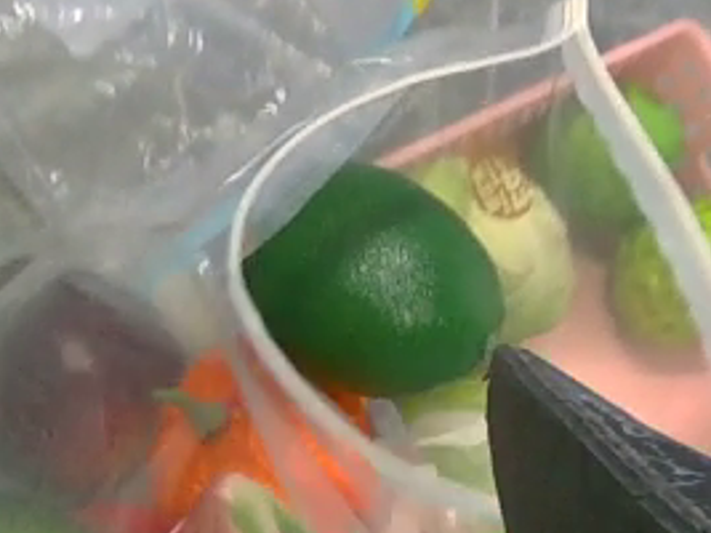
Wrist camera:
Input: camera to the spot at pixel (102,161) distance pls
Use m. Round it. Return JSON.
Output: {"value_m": 0.44}
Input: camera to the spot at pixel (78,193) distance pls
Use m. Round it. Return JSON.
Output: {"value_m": 0.43}
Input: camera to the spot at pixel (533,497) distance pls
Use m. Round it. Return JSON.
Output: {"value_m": 0.12}
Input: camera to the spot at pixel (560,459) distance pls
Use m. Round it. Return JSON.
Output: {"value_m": 0.11}
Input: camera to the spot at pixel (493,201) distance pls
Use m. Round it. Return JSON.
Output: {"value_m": 0.41}
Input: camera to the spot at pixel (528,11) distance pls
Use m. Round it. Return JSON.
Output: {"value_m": 0.61}
